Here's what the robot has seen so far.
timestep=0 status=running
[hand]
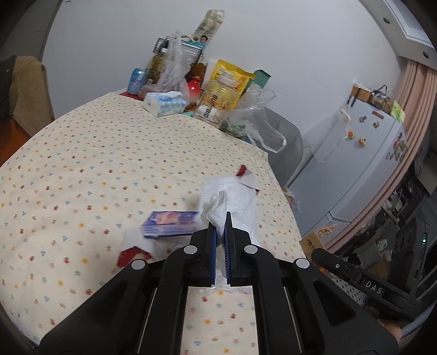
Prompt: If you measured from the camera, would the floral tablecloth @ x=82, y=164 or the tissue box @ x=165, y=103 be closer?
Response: the floral tablecloth

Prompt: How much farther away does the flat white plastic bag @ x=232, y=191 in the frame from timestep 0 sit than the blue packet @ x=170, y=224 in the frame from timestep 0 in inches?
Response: around 2.4 inches

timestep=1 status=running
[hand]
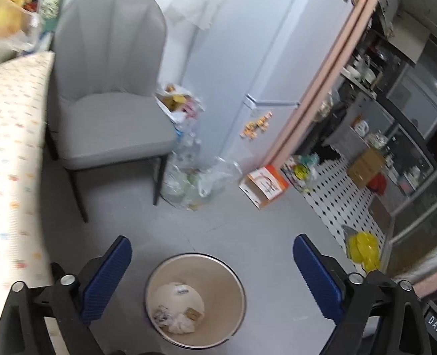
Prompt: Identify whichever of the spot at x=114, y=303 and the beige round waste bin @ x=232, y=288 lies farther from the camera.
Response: the spot at x=114, y=303

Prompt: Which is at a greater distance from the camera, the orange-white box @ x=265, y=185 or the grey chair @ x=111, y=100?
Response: the orange-white box

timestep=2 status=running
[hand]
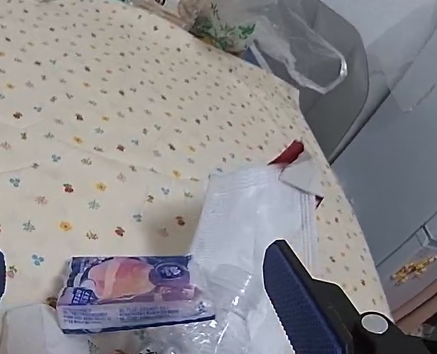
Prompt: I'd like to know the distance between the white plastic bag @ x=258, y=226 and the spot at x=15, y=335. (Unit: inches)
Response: around 6.4 inches

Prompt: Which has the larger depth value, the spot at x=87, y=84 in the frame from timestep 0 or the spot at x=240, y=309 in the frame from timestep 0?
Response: the spot at x=87, y=84 in the frame from timestep 0

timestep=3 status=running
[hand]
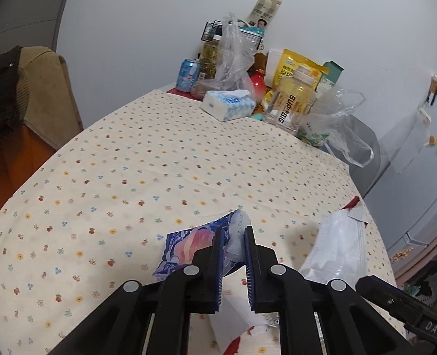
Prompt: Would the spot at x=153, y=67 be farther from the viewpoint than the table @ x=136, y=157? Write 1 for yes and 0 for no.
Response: 1

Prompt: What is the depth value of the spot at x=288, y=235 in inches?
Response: around 10.4 inches

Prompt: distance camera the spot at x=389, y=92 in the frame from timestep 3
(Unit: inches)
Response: around 30.0 inches

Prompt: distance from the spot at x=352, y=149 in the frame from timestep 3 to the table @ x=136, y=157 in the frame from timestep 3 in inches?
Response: around 23.6 inches

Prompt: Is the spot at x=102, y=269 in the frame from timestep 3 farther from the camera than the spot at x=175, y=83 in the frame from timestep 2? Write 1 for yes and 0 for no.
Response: 0

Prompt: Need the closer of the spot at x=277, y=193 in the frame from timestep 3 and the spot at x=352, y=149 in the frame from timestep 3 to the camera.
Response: the spot at x=277, y=193 in the frame from timestep 3

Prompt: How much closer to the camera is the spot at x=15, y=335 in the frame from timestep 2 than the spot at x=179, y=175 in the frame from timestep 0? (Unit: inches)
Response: 7.2 inches

